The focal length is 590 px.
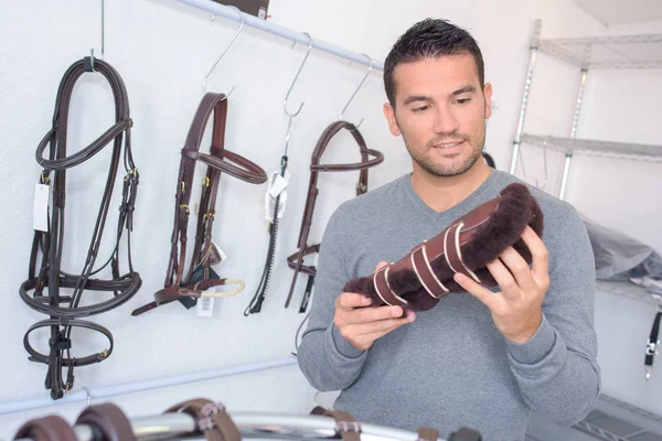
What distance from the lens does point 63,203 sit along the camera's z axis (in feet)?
3.57

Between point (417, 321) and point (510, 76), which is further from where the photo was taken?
point (510, 76)

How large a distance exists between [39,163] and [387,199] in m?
0.63

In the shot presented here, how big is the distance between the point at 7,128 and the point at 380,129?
41.4 inches

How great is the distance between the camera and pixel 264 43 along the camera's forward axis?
1.46 meters

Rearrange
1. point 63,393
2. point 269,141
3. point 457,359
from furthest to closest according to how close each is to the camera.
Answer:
point 269,141, point 63,393, point 457,359

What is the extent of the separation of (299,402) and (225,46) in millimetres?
1023

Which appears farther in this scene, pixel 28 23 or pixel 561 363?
pixel 28 23

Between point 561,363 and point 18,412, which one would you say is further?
point 18,412

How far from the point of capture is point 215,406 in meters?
0.44

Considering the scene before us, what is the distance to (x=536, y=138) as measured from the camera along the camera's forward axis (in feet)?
7.45

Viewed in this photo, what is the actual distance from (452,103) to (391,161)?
909 mm

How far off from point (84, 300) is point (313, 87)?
0.79m

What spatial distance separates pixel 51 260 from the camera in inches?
42.4

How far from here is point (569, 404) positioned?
834 millimetres

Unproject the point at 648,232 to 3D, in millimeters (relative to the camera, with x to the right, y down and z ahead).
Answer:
(1223, 45, 2275)

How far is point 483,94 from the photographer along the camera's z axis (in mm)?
1039

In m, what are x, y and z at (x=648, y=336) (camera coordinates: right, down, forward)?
(1.16, 0.43, 2.16)

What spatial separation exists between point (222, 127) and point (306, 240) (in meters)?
0.38

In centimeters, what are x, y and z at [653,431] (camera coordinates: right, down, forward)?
(101, 66, 185)

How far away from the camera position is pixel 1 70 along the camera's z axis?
108 cm

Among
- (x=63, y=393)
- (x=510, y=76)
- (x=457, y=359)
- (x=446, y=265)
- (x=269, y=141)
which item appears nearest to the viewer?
(x=446, y=265)

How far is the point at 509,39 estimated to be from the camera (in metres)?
2.21
